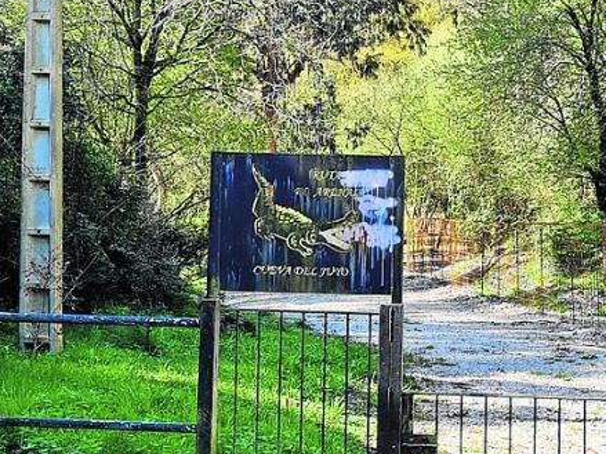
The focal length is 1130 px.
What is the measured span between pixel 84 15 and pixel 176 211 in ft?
11.2

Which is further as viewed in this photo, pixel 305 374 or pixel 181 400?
pixel 305 374

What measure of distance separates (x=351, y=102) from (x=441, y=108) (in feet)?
29.0

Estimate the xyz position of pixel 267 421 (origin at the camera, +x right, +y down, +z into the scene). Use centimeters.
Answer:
(-29, 153, 895)

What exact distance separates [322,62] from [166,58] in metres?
9.54

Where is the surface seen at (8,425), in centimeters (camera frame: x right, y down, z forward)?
(-165, 111, 630)

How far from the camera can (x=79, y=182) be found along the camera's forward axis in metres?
13.6

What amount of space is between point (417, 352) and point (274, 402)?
6.05m

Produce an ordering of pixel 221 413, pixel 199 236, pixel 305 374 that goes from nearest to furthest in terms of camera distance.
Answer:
pixel 221 413
pixel 305 374
pixel 199 236

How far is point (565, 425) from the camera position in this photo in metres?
10.3

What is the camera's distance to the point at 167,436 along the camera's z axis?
7636 millimetres

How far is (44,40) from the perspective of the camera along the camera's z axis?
11019 millimetres

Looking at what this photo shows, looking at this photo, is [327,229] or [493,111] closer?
[327,229]

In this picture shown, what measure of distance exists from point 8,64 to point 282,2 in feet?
22.5

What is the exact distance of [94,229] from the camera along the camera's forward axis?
43.1ft

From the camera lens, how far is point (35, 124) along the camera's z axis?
1087 cm

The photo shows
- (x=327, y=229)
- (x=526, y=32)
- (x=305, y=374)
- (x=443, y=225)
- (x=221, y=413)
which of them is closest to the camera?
(x=327, y=229)

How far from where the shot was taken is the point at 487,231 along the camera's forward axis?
95.9 ft

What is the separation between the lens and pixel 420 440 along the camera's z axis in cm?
611

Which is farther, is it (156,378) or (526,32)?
(526,32)

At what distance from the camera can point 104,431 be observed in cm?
719

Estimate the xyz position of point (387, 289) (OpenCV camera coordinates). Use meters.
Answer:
(0.50, 0.37, 6.83)

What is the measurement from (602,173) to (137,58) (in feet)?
30.2
